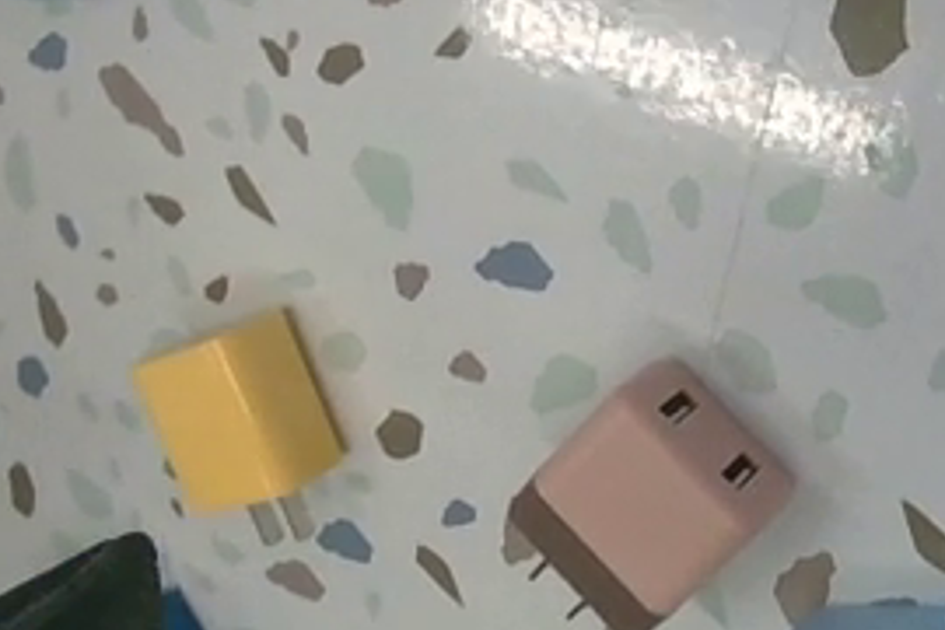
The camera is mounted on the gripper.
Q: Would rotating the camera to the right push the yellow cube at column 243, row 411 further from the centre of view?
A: yes
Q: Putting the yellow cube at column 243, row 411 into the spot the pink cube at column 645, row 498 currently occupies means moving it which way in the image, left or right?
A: right
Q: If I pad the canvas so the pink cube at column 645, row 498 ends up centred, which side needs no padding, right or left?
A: left
